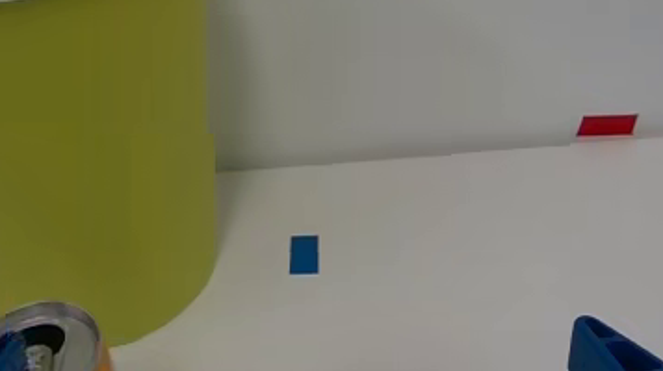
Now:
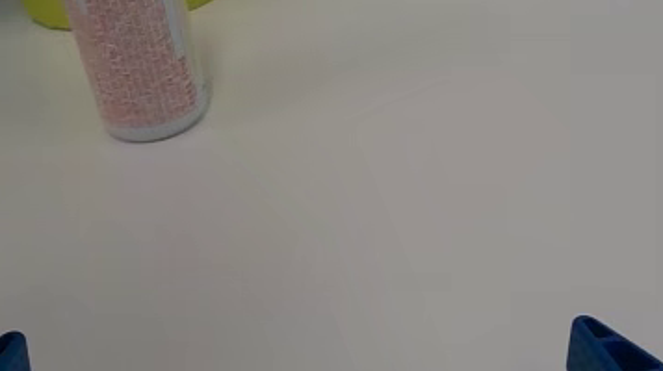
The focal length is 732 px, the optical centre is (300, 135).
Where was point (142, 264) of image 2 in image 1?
out of view
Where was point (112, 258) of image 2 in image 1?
out of view
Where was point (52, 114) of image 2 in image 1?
out of view
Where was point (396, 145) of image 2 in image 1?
out of view
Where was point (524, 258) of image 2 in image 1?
out of view
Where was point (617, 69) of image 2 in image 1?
out of view
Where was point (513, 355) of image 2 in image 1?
out of view
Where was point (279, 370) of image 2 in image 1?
out of view
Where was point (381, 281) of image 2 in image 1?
out of view
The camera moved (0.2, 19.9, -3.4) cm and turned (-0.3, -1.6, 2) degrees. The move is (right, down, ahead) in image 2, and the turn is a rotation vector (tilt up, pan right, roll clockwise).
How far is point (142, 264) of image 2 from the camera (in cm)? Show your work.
In image 1: out of view, so can't triangulate
Depth by eye ≈ 27.0 cm
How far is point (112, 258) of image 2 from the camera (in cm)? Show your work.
In image 1: out of view, so can't triangulate
Depth by eye ≈ 27.5 cm
